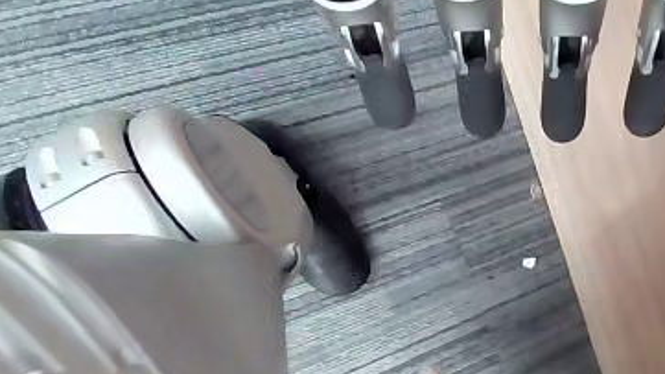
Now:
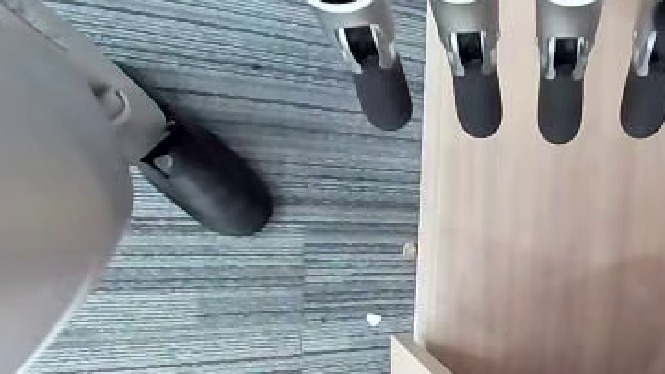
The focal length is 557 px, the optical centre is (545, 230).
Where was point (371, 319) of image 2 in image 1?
[527, 263]
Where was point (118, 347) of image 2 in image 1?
[343, 353]
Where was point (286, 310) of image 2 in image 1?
[458, 279]
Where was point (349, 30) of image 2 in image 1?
on the gripper
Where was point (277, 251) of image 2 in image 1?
[430, 232]
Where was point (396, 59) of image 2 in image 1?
on the gripper
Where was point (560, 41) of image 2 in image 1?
on the gripper
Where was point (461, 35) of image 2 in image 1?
on the gripper
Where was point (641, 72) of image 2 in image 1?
on the gripper
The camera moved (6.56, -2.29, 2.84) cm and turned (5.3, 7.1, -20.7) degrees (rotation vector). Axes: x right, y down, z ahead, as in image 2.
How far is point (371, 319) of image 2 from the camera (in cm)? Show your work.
Match in image 1: (527, 263)
Lens distortion: small
With the camera's turn undone = (527, 263) rotated by (-5.3, -7.1, 20.7) degrees = (438, 294)
Parallax in x = 438 − 371 = 67 px
Pixels from centre = 438 − 545 = -107 px
Depth = (focal length × move right − pixels from centre × move ahead) / parallax = (557 × 6.56 − (-107) × 2.84) / 67 = (3653.92 − (-303.88)) / 67 = 3957.8 / 67 = 59.1 cm
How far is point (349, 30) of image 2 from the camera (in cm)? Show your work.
Match in image 1: it moves with the camera, so can't triangulate
Depth by eye ≈ 13.4 cm
